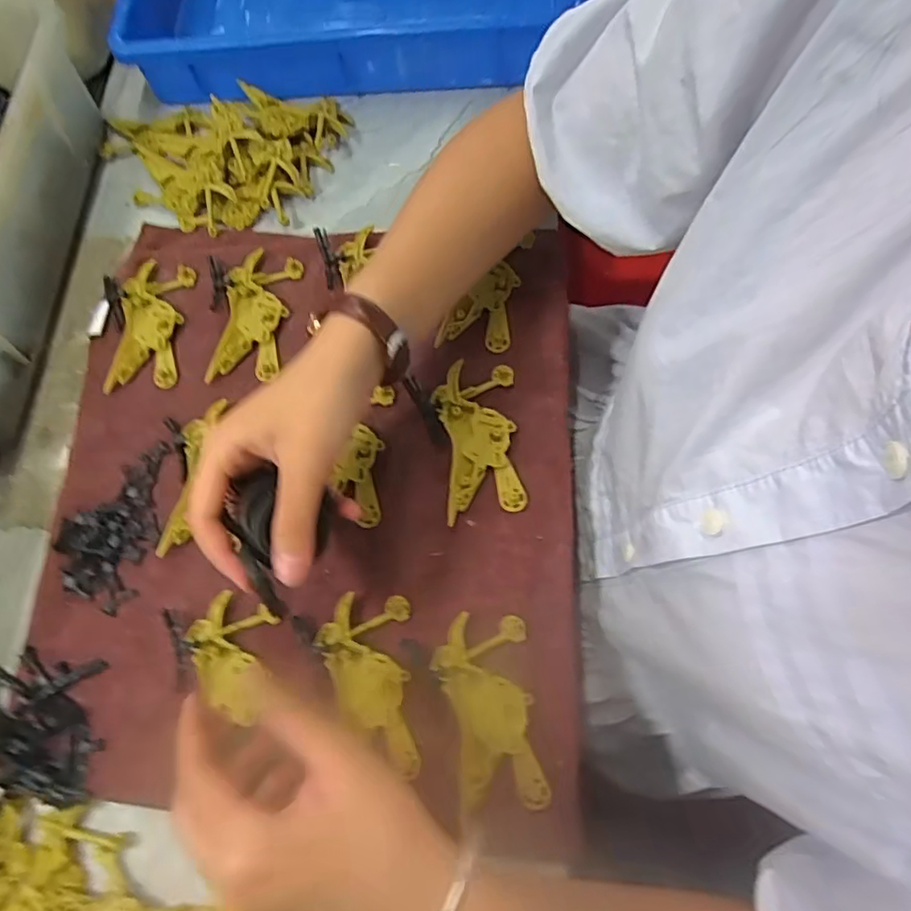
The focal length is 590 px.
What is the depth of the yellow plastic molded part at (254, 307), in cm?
43.2
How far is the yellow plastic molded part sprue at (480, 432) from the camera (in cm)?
37.6
